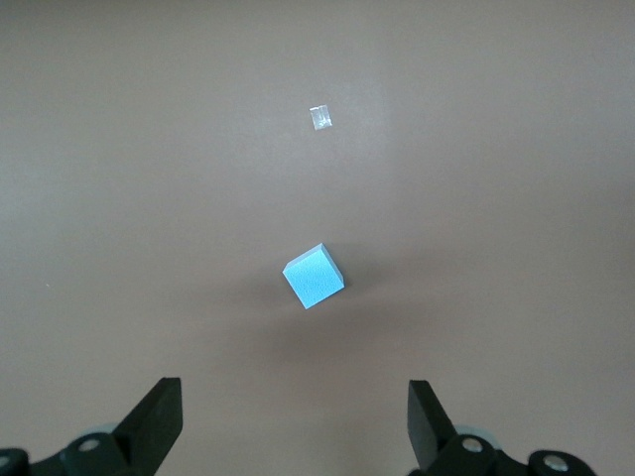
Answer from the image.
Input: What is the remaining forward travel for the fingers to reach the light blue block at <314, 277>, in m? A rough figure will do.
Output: 0.34 meters
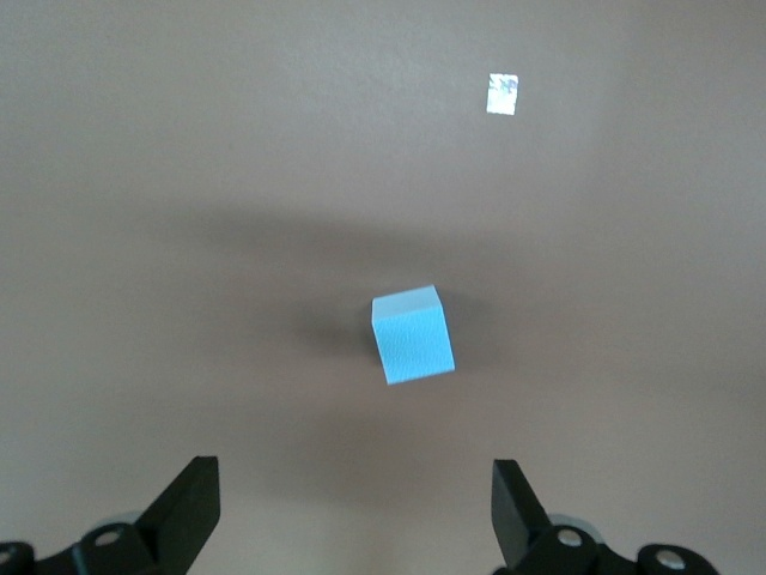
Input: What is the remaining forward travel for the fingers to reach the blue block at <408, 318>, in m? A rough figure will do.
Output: 0.22 meters
